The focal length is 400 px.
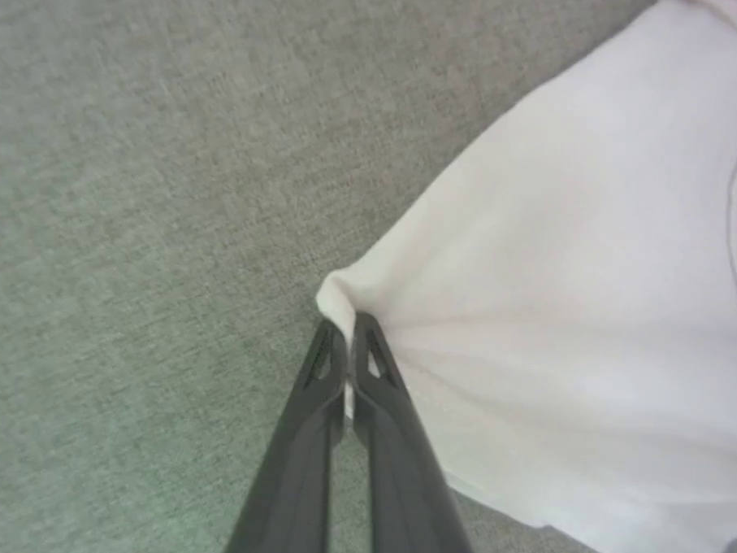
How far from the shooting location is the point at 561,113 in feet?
0.34

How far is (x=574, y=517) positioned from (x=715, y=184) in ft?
0.34

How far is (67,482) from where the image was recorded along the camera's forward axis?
0.09m

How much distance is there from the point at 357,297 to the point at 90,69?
0.258 ft

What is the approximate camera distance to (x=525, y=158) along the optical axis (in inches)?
4.02

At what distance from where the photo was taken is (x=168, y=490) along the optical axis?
9.3 centimetres

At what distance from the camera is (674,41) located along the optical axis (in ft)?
0.34

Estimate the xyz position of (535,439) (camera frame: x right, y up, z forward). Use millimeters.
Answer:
(45, -44, 104)

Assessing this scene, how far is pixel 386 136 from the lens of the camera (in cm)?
9.8

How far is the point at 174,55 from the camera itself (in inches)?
3.55

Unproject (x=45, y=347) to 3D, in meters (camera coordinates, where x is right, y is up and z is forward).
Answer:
(-0.073, -0.016, 0.087)

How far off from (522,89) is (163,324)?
0.11 meters

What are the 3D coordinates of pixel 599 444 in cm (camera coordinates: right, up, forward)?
(6.4, -4.7, 10.7)

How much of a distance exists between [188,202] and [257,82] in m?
0.03

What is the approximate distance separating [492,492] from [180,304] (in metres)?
0.09

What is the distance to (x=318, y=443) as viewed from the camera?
66 mm

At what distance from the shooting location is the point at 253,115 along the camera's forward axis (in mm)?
93
